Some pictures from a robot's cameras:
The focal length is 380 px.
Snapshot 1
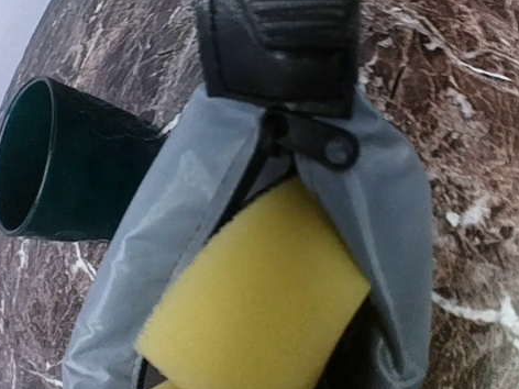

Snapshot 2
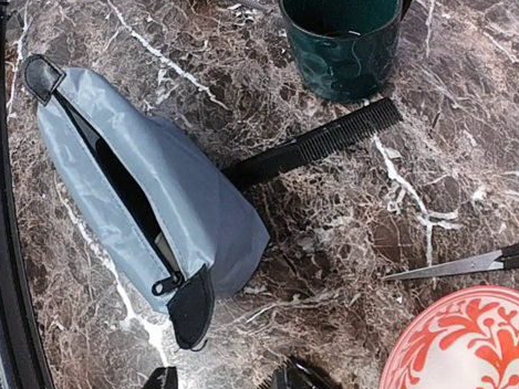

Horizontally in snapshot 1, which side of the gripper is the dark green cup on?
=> Left
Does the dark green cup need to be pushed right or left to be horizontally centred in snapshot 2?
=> Left
